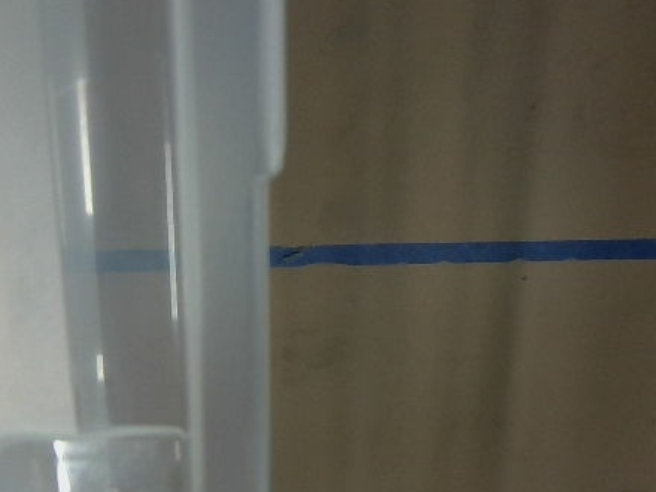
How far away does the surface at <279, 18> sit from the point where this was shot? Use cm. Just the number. 28.6
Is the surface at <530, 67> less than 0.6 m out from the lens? Yep
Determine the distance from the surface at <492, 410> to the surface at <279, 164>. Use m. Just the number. 0.162
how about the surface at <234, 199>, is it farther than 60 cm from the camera Nope
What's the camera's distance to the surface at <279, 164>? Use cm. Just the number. 30.3
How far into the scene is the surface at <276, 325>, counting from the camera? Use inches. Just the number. 12.7
